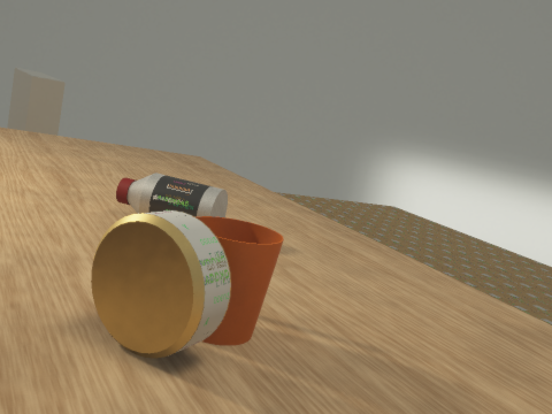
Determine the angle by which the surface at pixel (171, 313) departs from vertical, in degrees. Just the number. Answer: 0
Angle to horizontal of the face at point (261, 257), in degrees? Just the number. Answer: 84
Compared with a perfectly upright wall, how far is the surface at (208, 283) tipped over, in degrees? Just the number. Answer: 19
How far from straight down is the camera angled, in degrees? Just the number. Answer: 80
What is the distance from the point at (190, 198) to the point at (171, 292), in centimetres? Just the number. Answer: 31
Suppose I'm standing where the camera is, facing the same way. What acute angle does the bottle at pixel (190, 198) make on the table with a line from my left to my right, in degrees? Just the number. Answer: 14
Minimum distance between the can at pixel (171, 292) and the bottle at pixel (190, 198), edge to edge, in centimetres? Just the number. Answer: 24
